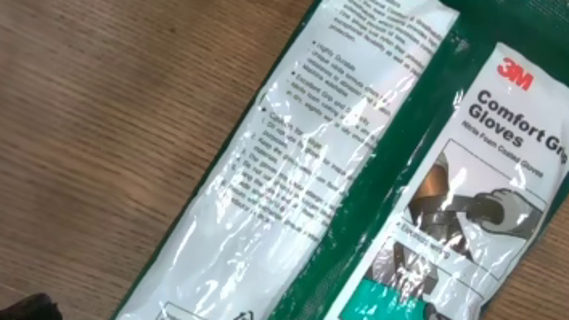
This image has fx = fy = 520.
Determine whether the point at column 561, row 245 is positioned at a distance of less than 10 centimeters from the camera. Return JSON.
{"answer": false}
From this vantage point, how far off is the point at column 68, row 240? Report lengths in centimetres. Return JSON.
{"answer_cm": 22.1}
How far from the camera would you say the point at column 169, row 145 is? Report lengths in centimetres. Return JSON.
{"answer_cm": 22.3}
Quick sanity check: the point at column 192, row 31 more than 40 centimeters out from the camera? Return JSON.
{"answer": false}
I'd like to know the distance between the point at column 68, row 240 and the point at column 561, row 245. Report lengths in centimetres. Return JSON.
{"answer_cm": 20.9}
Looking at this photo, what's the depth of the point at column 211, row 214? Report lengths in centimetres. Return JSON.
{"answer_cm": 21.0}
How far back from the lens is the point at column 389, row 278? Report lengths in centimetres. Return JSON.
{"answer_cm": 21.0}
